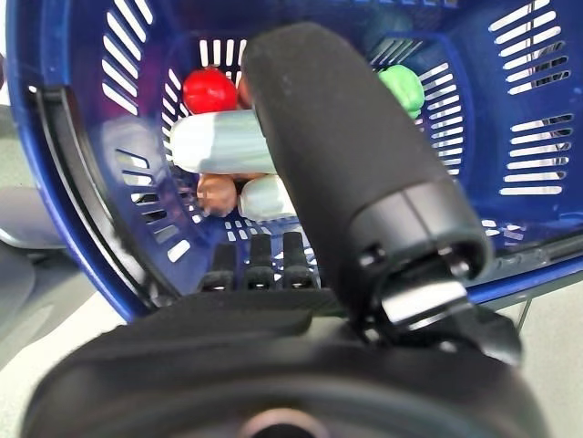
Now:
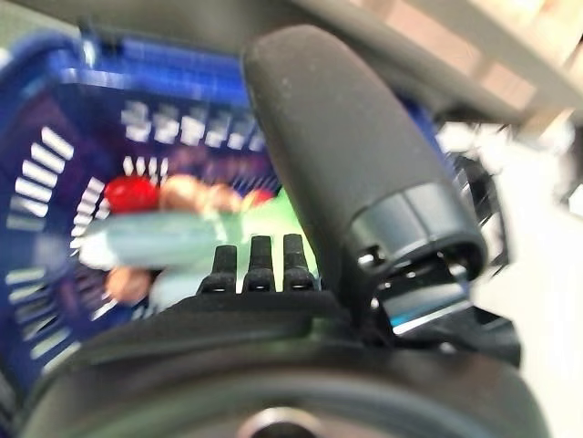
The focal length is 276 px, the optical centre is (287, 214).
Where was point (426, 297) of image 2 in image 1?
moved
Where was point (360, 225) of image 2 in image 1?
moved
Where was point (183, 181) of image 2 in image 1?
hidden
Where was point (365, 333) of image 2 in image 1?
on the gripper
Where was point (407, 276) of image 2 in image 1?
on the gripper
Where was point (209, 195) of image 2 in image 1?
hidden
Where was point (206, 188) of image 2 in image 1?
hidden
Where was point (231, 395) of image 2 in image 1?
on the gripper
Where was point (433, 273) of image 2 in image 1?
on the gripper
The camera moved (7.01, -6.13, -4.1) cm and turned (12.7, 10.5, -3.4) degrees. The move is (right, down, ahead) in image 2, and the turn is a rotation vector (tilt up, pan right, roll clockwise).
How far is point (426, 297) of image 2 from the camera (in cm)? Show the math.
Same point in image 1: it moved, so can't triangulate
Depth by eye ≈ 5.7 cm
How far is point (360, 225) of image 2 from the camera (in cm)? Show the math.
Same point in image 1: it moved, so can't triangulate
Depth by eye ≈ 5.7 cm
